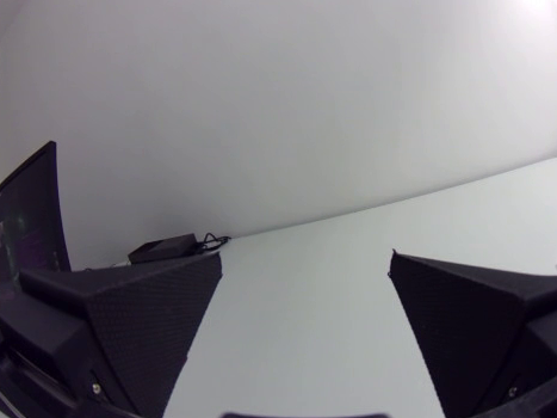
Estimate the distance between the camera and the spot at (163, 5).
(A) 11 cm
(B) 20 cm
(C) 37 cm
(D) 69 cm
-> (D)
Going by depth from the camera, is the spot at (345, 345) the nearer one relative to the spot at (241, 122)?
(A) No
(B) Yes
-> (B)
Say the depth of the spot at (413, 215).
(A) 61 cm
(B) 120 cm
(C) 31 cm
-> (A)
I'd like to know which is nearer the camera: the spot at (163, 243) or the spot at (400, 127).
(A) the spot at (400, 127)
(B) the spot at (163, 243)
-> (A)
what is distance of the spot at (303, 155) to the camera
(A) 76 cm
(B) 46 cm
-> (A)
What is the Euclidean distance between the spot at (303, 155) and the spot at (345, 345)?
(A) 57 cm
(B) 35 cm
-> (A)
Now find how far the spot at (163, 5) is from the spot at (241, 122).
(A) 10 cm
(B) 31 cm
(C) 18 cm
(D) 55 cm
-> (D)
